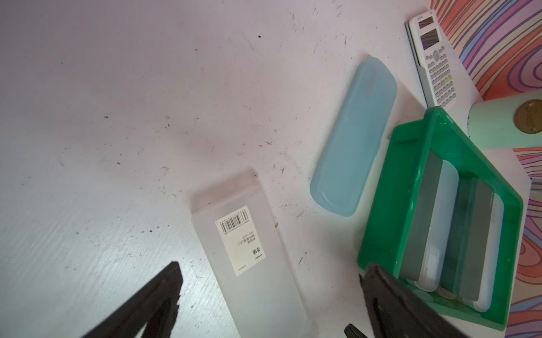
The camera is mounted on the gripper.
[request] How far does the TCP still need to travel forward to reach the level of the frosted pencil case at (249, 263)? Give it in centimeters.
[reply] About 8.0cm along the axis.
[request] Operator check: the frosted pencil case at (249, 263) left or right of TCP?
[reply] Left, no doubt.
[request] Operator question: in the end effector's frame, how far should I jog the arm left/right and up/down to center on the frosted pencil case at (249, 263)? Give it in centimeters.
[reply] It's 2.5cm to the left and 9.8cm down in the gripper's frame.
